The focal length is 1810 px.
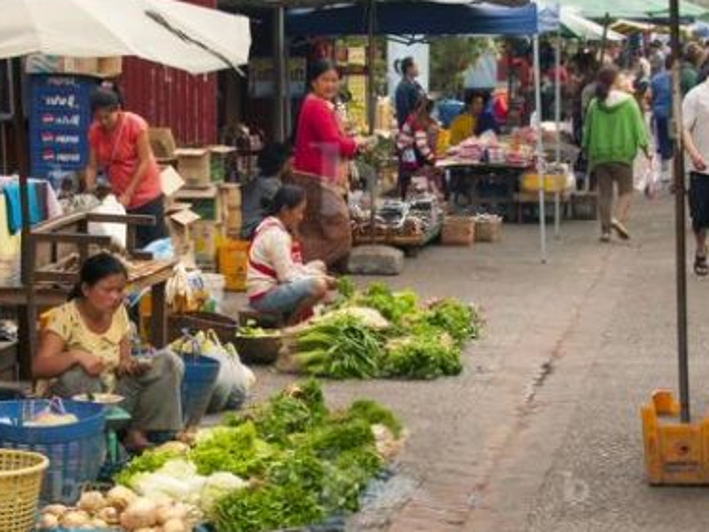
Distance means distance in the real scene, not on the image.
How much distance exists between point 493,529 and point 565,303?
713 centimetres

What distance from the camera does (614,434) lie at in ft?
33.4

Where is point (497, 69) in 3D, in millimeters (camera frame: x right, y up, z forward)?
(3052, 4230, 39639)

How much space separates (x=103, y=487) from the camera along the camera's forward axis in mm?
8918

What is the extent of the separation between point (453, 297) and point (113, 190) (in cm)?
342

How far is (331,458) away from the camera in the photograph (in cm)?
903

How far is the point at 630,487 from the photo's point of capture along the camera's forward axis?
29.5 ft

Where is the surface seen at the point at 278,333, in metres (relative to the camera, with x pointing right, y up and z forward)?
(-0.53, -0.47, 12.52)

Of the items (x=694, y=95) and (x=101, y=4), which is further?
(x=694, y=95)

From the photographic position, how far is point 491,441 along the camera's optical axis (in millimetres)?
10168

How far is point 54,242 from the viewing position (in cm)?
1044

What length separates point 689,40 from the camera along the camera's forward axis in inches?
1653

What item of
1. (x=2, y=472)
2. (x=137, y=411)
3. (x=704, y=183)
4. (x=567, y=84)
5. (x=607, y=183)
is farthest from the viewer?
(x=567, y=84)

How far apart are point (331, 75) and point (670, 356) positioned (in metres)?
5.37

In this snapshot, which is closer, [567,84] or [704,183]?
[704,183]

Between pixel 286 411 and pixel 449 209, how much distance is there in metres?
12.2

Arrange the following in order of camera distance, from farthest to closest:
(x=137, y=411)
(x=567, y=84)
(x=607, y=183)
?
1. (x=567, y=84)
2. (x=607, y=183)
3. (x=137, y=411)

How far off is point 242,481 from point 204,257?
8.83 metres

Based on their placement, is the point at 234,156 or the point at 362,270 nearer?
the point at 362,270

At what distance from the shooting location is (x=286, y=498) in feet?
27.1

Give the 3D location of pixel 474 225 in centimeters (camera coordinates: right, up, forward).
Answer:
(129, 44, 1991)

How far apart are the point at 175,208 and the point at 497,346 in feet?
13.3

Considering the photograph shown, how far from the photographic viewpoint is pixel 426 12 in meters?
20.2
